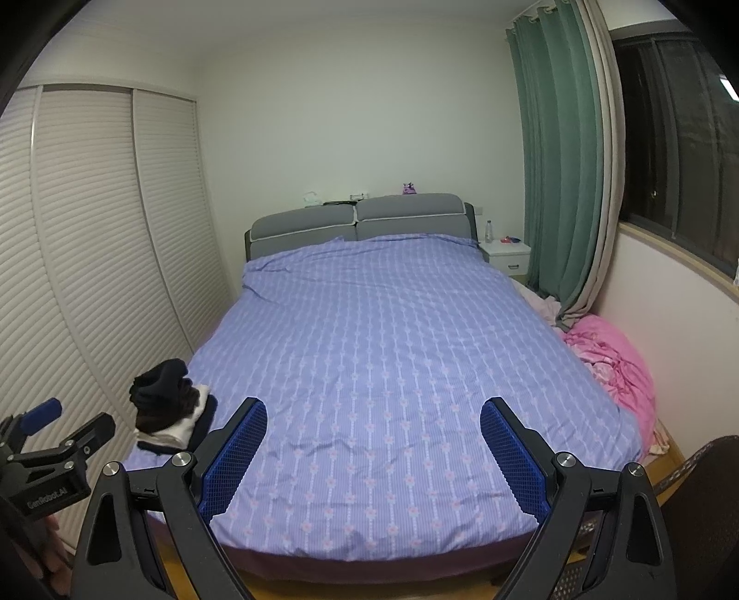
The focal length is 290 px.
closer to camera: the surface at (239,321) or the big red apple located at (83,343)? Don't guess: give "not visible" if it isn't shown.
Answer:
not visible
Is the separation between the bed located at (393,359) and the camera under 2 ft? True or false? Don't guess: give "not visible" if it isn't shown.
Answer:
False.
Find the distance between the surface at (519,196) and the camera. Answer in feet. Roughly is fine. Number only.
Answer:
7
